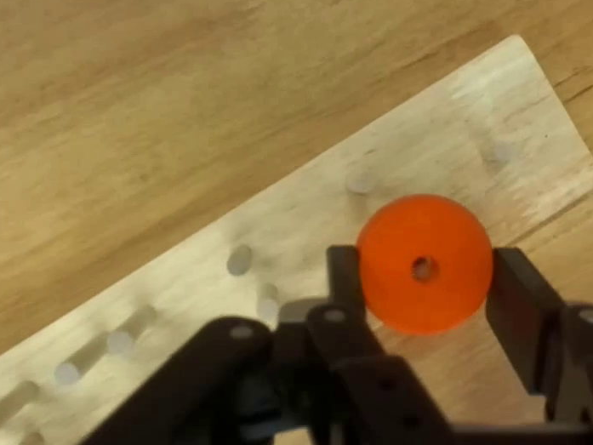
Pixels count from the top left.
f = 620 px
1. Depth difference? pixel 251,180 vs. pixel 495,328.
3.4 cm.
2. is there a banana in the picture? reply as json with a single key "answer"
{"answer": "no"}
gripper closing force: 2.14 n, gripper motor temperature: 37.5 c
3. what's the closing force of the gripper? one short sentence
the gripper's closing force is 2.14 n.
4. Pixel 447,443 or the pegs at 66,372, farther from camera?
The pegs at 66,372.
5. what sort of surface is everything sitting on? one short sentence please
it's all on a wooden surface with visible grain.
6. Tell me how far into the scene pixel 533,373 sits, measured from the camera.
13.8 cm.
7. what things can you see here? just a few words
orange disc with a hole, pegged wooden board, black gripper
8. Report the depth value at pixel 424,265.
16.1 cm.
